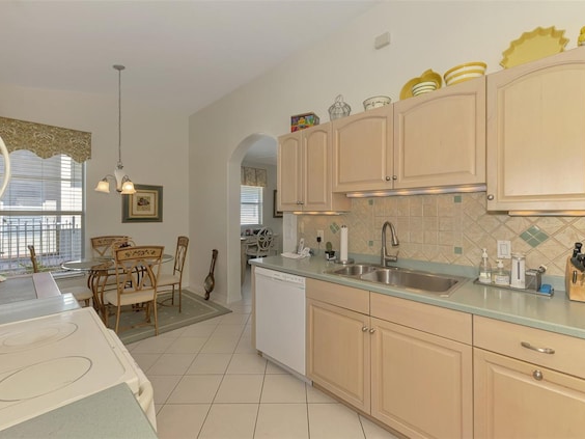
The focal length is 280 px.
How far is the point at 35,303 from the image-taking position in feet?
4.59

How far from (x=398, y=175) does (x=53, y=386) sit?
6.10 feet

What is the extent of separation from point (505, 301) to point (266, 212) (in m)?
6.75

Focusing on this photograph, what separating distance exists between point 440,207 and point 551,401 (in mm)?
1198

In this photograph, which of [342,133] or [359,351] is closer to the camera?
[359,351]

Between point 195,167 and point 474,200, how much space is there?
4223mm

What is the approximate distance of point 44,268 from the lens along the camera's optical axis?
11.9ft

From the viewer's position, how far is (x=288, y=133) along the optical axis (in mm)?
2895

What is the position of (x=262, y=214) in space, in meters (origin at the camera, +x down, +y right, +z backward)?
(-0.15, -0.81, -7.79)

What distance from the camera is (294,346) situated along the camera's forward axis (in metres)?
2.21

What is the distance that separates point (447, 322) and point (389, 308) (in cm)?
31

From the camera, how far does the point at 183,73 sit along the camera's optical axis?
137 inches

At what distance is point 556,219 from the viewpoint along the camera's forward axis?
1.55 meters

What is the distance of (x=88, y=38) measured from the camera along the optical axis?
273cm

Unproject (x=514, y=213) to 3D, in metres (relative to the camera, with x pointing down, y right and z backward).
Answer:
(-0.04, 1.23, -1.54)

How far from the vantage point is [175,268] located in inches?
172

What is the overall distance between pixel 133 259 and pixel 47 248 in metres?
1.83

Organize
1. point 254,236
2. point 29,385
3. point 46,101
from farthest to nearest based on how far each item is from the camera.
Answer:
point 254,236 > point 46,101 > point 29,385

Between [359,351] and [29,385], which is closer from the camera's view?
[29,385]

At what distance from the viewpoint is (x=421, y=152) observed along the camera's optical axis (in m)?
1.73

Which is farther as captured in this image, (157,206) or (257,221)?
(257,221)

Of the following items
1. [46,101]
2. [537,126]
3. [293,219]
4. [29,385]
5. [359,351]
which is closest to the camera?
[29,385]

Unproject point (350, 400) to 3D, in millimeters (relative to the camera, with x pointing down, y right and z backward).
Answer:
(1185, 380, -1846)
